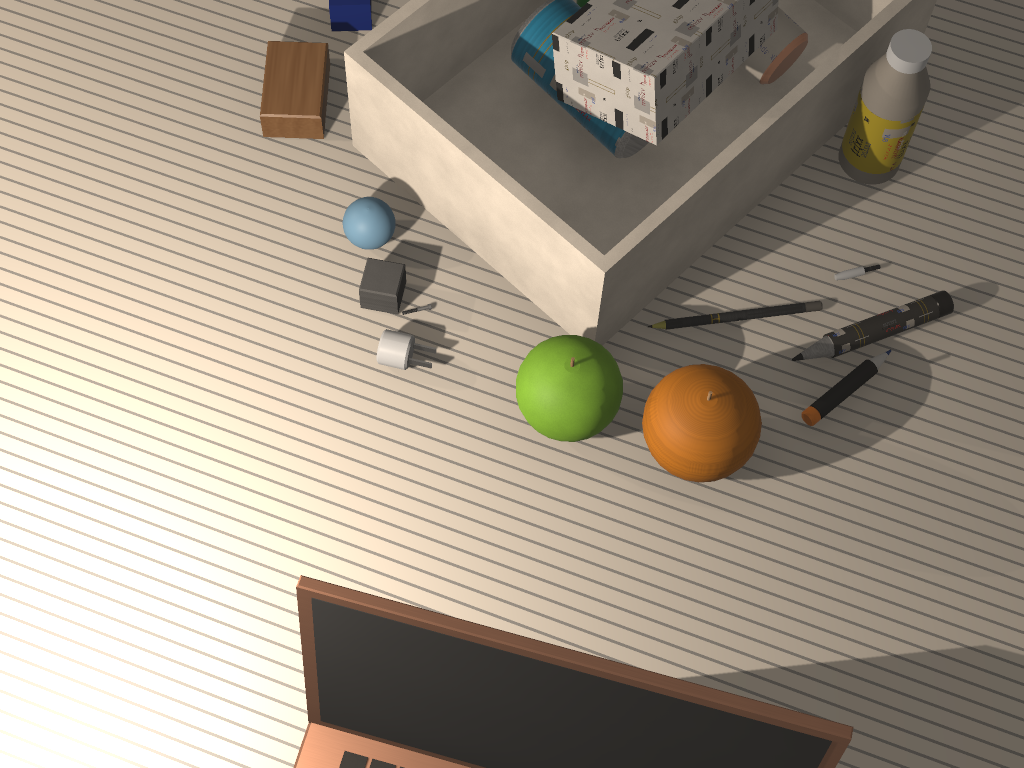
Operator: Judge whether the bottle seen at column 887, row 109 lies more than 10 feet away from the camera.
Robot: no
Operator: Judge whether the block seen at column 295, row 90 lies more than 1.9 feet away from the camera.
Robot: yes
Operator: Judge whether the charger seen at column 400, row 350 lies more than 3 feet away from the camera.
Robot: yes
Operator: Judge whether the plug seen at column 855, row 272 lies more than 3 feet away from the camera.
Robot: yes
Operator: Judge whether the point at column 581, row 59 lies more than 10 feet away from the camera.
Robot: no
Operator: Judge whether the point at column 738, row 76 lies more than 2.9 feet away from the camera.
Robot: yes
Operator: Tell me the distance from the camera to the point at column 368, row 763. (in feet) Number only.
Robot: 3.7
